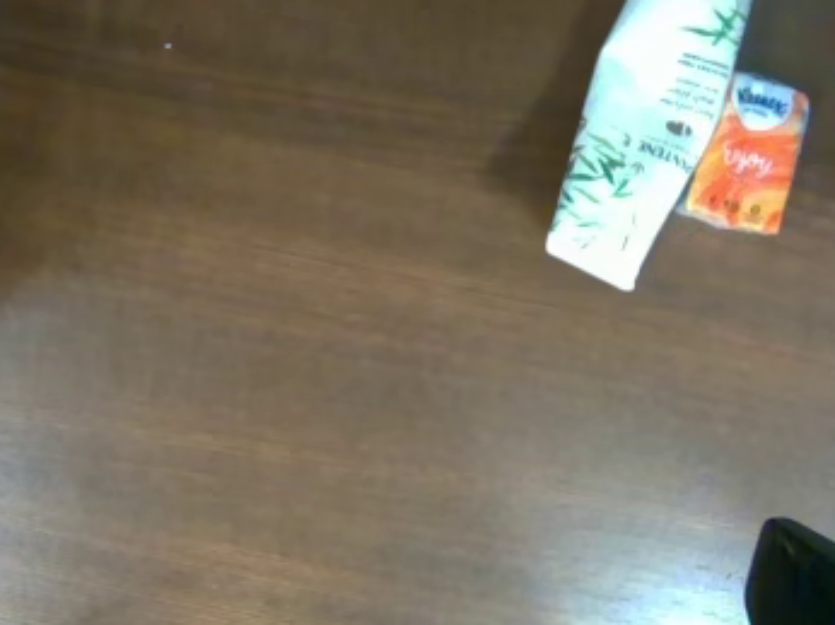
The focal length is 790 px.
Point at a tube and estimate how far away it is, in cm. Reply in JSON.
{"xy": [674, 39], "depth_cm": 38.5}
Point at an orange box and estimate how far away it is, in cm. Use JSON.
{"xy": [739, 189], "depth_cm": 40.0}
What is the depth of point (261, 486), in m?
0.42
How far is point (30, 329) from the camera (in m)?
0.41
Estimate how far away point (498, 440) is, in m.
0.43
